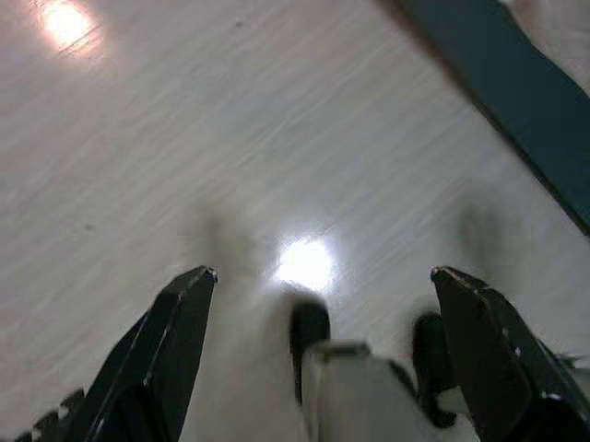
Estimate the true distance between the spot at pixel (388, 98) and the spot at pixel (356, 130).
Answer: ~8.6 centimetres
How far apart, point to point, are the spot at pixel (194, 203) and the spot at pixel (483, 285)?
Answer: ~58.4 centimetres
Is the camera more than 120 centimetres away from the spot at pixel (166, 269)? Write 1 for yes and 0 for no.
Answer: 0
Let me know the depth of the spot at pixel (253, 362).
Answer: ~61.6 centimetres
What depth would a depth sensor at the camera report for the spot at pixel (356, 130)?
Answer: ~66.3 centimetres
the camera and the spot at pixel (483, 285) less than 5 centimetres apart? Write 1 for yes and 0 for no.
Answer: 0
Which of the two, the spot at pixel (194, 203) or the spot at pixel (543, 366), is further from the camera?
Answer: The spot at pixel (194, 203)
